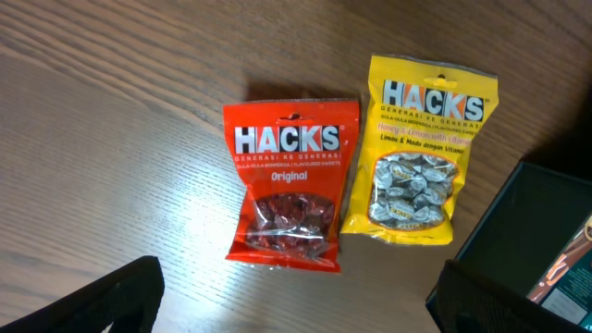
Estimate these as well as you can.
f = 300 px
If this photo were rotated 90 degrees counterclockwise, would the yellow packet at column 432, row 105 be above or below the red packet at column 290, row 138?
Answer: above
After rotating the image a quarter turn to the left, would the red packet at column 290, row 138 sit below or above the yellow packet at column 432, row 105?
Answer: below
